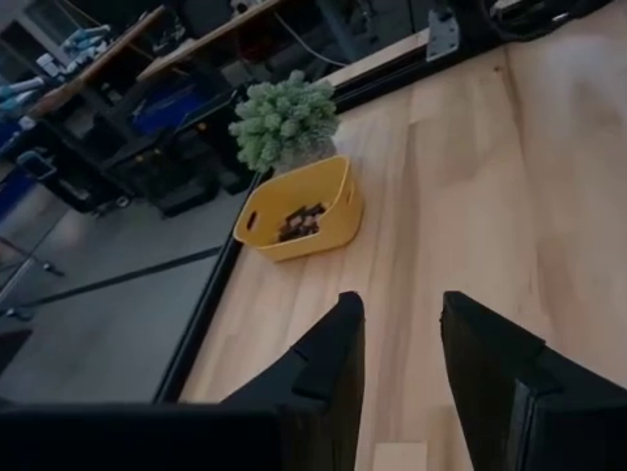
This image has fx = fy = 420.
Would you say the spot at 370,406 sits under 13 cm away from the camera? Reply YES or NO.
NO.
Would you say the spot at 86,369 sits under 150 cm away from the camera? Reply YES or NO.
NO.
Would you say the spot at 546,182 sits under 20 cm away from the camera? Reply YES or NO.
NO.
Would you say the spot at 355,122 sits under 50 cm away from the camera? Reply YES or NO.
NO.
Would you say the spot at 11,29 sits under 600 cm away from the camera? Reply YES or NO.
YES.
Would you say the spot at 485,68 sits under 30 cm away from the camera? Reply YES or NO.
NO.
